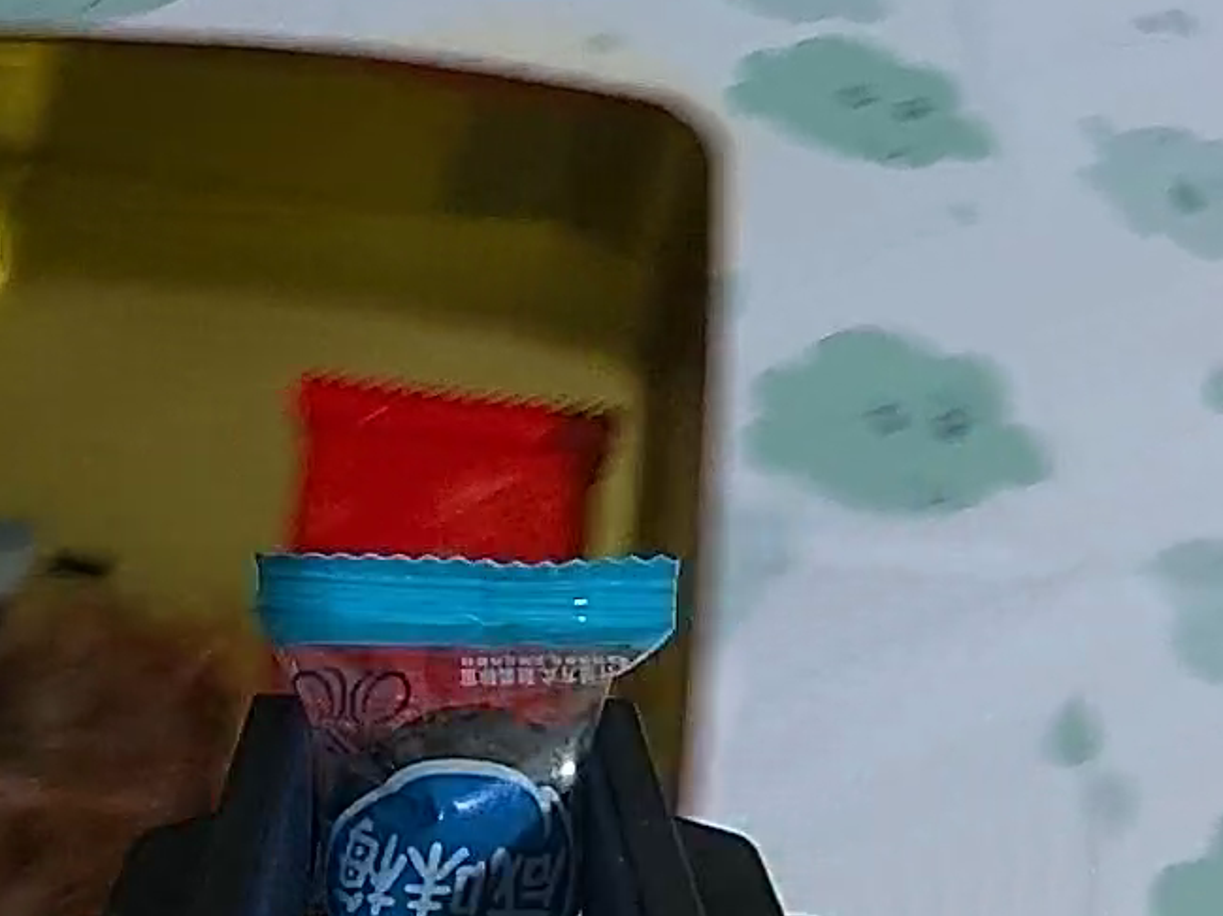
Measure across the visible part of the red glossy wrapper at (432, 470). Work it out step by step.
Physical size ≈ 5.3 cm
Edges: (305, 463), (594, 481)
Size in the image = sqrt((594 - 305)^2 + (481 - 463)^2) = 290 px
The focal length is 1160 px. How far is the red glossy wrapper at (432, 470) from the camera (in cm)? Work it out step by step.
Distance from the camera = focal length * physical size / size in the image = 1160 * 5.3 / 290 = 21.2 cm
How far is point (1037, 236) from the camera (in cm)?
25.6
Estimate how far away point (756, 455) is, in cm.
22.8
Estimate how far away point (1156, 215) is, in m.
0.261
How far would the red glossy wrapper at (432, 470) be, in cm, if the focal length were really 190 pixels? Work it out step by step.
Distance from the camera = focal length * physical size / size in the image = 190 * 5.3 / 290 = 3.5 cm
